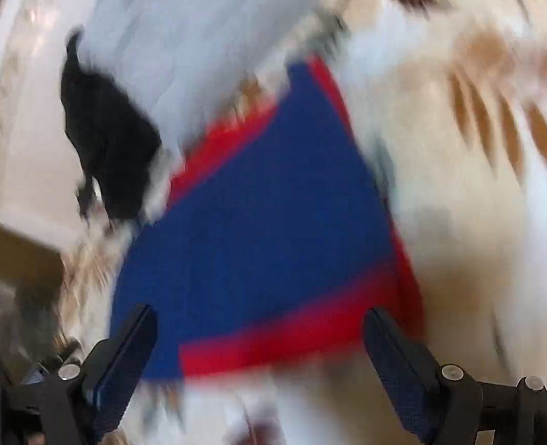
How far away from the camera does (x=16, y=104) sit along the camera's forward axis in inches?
28.90

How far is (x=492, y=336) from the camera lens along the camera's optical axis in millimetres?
104

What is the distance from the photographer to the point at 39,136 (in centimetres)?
85.5

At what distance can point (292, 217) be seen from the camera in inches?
8.59

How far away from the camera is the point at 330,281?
17.5 centimetres

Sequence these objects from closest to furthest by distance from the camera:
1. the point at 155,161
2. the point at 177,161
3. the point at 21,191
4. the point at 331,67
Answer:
the point at 331,67 < the point at 177,161 < the point at 155,161 < the point at 21,191

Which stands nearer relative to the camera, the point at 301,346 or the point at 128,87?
the point at 301,346

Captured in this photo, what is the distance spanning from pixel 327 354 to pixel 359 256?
57 millimetres

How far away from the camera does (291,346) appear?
179mm

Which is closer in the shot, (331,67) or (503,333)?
(503,333)

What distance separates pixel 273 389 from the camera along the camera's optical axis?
7.00 inches

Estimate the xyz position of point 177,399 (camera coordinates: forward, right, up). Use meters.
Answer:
(0.247, -0.086, -0.163)

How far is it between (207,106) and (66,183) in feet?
3.26

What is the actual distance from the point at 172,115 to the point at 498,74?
0.38m

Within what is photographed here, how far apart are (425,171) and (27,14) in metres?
1.01

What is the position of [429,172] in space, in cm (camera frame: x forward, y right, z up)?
(16.0, 8.8, 2.8)

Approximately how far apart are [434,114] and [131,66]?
420mm

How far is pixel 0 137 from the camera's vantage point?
0.81 meters

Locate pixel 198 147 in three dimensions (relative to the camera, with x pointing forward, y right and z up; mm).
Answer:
(407, -100, 100)

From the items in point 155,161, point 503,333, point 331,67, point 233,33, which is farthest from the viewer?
point 155,161

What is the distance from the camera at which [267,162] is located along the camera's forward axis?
264 millimetres

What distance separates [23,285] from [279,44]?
1.41m

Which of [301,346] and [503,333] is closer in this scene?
[503,333]
